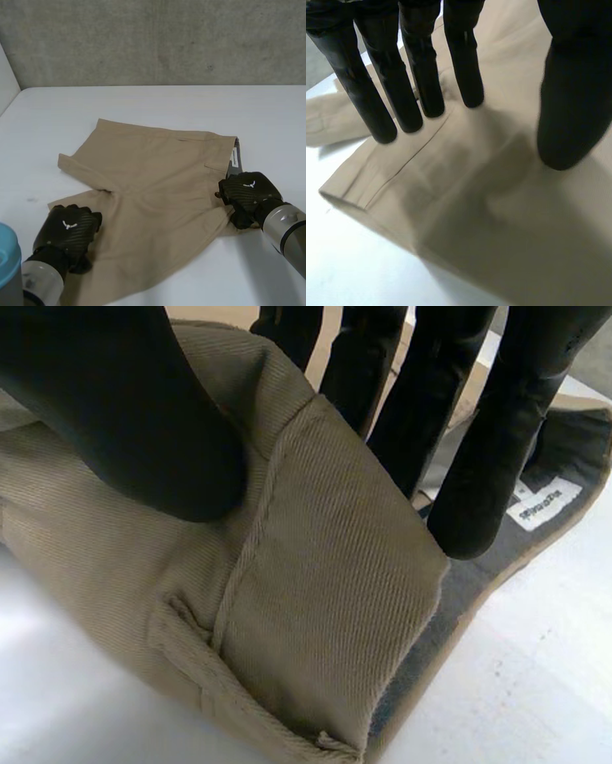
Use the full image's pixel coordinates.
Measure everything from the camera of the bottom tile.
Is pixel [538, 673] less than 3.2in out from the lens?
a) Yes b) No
b)
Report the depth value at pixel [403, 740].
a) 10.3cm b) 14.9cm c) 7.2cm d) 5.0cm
b)
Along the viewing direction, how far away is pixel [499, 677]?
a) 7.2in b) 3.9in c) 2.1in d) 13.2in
a)
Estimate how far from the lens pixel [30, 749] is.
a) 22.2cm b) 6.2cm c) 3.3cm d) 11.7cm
d)
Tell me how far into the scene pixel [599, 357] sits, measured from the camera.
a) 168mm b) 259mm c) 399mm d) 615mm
d)
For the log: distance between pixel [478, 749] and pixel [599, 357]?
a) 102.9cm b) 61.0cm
b)
